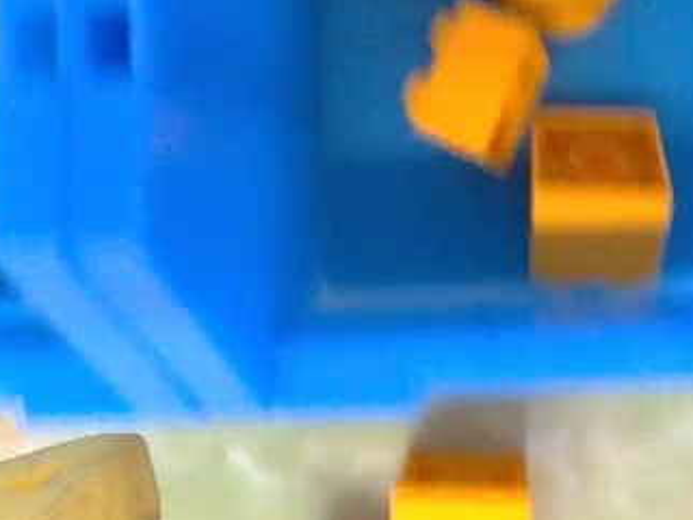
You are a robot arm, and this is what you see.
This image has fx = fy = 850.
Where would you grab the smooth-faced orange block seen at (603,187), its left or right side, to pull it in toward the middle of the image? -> Left.
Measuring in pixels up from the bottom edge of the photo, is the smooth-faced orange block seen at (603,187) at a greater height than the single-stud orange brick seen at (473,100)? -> No.
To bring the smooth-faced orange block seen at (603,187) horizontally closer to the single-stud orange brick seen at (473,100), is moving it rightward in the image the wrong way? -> Yes.
